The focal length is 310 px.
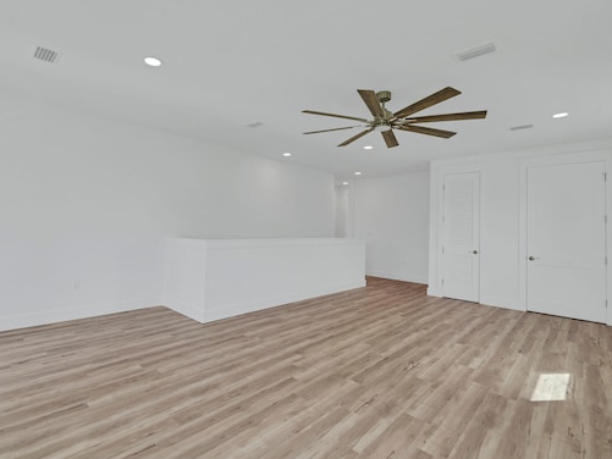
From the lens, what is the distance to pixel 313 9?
204cm

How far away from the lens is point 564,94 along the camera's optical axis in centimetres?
330

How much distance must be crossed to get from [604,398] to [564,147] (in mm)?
3961

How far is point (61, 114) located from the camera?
3785 millimetres

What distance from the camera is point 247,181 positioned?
6.07m

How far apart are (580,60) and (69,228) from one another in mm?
5610

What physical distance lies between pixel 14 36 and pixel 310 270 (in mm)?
4670

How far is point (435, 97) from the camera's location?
2437 millimetres

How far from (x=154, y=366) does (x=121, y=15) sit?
2.81 meters

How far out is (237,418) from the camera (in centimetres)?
205

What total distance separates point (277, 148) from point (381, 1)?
12.6 ft

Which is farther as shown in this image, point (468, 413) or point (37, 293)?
point (37, 293)

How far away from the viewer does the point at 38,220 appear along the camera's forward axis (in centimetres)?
361

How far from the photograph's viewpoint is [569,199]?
4981 mm

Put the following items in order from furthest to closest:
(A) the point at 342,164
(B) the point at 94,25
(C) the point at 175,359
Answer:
1. (A) the point at 342,164
2. (C) the point at 175,359
3. (B) the point at 94,25

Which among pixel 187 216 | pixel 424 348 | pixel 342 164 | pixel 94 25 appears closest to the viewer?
pixel 94 25

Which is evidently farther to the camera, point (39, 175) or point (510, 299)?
point (510, 299)

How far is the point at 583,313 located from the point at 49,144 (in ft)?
25.5

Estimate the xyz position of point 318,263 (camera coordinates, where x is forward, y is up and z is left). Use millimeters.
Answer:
(5773, -623, -204)

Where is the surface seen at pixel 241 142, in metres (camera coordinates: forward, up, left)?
(5.31, 1.52, 1.14)

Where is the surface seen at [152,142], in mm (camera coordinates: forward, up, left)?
(4614, 1341, 2377)

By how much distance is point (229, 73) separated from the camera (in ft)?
9.53

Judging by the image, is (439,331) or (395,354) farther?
(439,331)
